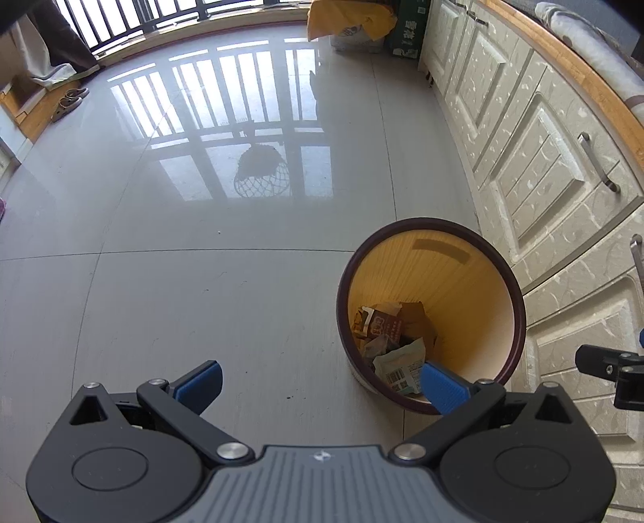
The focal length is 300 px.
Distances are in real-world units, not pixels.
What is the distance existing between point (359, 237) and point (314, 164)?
10.34 inches

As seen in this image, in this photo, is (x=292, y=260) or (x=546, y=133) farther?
(x=292, y=260)

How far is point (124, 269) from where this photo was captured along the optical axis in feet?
2.160

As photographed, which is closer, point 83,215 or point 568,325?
point 568,325

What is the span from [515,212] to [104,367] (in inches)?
38.06

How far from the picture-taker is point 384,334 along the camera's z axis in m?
0.499

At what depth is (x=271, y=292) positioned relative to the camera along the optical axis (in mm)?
630

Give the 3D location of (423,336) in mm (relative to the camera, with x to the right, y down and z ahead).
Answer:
(196, 83, 552)

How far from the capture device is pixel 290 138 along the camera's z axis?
80.4 centimetres

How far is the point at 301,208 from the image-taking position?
708mm

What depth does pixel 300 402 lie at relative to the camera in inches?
21.56

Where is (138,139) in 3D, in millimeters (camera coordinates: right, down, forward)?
(-676, -569, 848)

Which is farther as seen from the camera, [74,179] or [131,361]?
[74,179]

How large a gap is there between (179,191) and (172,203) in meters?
0.042

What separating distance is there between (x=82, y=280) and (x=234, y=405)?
575 mm

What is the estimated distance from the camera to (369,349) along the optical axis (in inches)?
19.50

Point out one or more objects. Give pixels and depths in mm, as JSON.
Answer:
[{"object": "floor", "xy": [201, 282], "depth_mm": 642}]

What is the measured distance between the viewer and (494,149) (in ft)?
1.743
